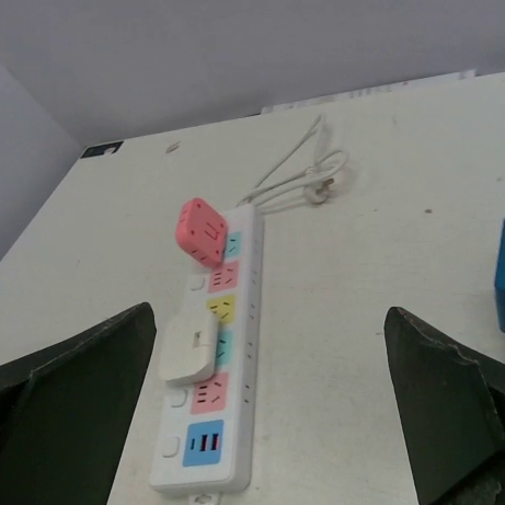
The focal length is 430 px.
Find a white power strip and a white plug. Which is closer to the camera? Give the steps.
White power strip: at (202, 460), depth ≈ 33.2 cm
White plug: at (190, 339), depth ≈ 38.3 cm
Compare the depths: 33.2 < 38.3
Closer: white power strip
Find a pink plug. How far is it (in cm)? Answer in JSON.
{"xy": [202, 227], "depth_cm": 44.4}
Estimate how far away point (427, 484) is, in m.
0.107
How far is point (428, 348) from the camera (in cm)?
10.6
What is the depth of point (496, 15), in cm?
49.2
